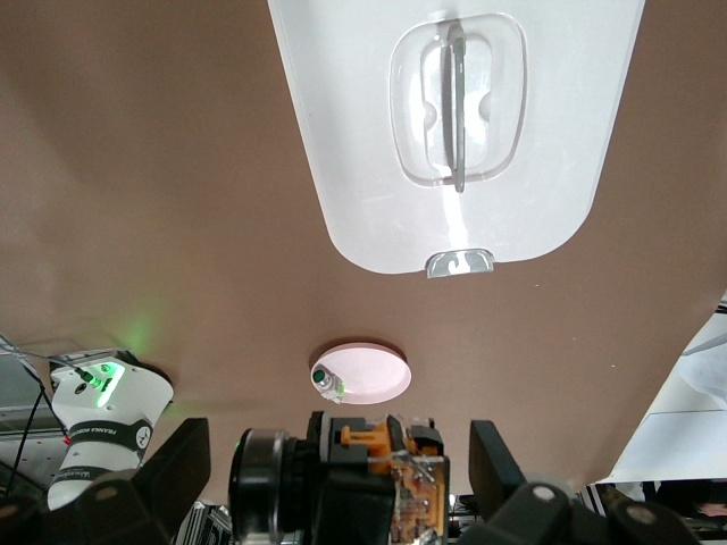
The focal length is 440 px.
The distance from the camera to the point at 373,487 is 6.4 in.
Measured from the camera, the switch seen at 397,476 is 6.7 in away.
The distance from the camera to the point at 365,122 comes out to 13.0 in.
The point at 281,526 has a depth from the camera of 6.5 in.
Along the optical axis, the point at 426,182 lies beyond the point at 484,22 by 3.3 in.
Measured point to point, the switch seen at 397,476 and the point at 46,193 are 23.2 in apart.
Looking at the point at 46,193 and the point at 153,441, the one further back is the point at 153,441.
